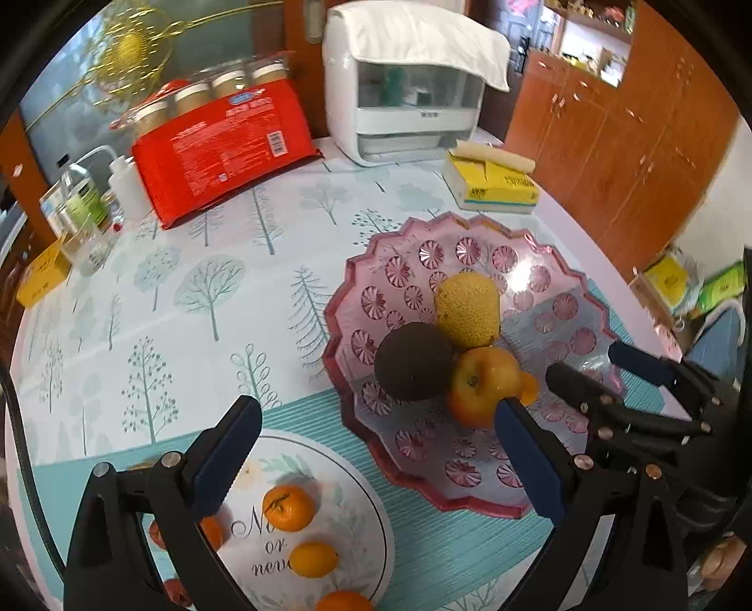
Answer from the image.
Input: How far is the dark avocado from me, looking through this camera? (in mm)
Output: The dark avocado sits 190 millimetres from the camera.
Input: How far is the white appliance from me, looking through this camera? (in mm)
Output: The white appliance sits 340 millimetres from the camera.
Input: How far is the yellow pear from me, looking through this camera? (in mm)
Output: The yellow pear sits 225 millimetres from the camera.
Input: How far is the small orange from me, looking through this camera? (in mm)
Output: The small orange sits 223 millimetres from the camera.
Input: How far is the white printed plate from me, looking through this camera? (in mm)
Output: The white printed plate sits 188 millimetres from the camera.
